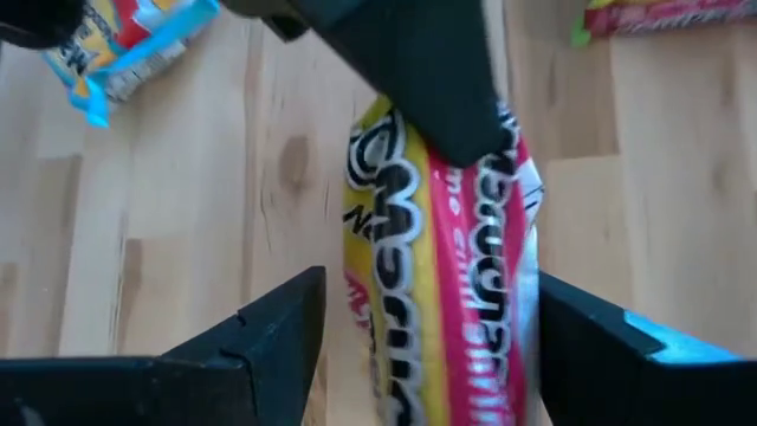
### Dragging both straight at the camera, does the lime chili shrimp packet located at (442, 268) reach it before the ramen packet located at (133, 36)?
yes

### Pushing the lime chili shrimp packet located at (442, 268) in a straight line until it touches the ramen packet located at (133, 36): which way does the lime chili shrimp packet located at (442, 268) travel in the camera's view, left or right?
left

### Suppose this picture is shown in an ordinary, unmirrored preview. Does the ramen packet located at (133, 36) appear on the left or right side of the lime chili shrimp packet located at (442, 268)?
left

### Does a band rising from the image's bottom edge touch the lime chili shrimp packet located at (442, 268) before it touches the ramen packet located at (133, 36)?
yes

